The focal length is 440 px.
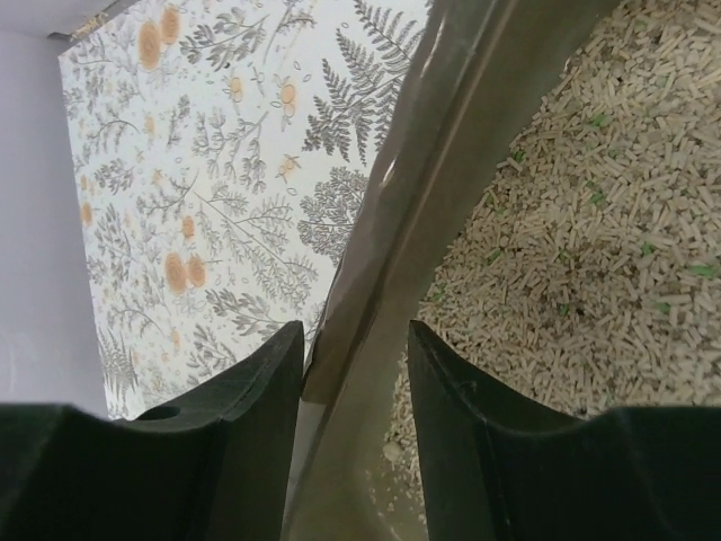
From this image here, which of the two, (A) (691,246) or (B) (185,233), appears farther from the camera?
(B) (185,233)

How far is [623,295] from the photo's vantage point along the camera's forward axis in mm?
152

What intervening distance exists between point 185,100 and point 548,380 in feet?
1.12

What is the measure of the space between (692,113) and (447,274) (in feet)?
0.34

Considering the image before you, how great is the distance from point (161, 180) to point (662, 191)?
0.39 m

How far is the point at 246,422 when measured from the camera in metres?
0.07

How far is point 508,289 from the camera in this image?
181mm

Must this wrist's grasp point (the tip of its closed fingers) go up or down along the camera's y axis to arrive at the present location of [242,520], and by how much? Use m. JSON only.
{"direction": "down", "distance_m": 0.022}

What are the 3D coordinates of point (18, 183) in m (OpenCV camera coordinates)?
(-0.441, -0.119, 0.563)

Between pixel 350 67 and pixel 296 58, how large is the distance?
4.6cm

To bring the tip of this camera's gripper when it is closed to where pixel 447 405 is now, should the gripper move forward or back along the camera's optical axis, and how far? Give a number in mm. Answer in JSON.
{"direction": "back", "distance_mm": 64}

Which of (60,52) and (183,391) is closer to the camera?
(183,391)

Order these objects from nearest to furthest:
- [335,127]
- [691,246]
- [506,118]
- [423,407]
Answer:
[423,407]
[691,246]
[506,118]
[335,127]

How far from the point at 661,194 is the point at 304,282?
20.9 centimetres

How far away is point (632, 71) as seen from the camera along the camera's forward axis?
146 millimetres

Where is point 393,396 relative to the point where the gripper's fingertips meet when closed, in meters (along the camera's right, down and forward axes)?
(0.020, 0.050, 0.105)

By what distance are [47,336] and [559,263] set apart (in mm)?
685

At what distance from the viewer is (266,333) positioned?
0.34 metres

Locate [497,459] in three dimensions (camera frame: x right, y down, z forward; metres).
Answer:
(0.015, 0.021, 0.050)

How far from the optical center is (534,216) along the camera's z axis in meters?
0.17

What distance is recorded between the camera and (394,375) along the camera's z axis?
247 mm

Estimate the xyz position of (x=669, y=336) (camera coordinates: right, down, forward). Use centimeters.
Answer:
(10.3, 2.0, 14.6)

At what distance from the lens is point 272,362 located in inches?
4.14

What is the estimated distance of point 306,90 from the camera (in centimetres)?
26.9

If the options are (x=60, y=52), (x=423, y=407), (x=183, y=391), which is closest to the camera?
(x=423, y=407)

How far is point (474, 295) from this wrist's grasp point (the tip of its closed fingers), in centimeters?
6.8

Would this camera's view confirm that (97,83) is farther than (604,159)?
Yes
